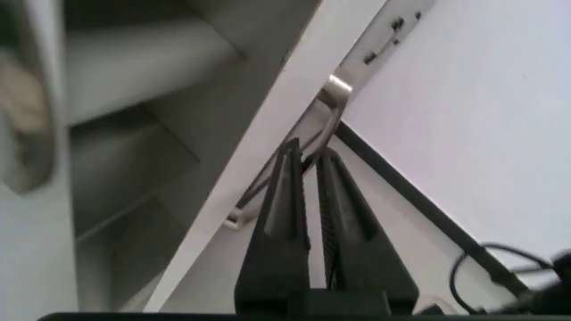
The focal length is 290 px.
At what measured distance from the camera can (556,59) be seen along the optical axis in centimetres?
63.1

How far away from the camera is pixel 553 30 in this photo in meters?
0.618
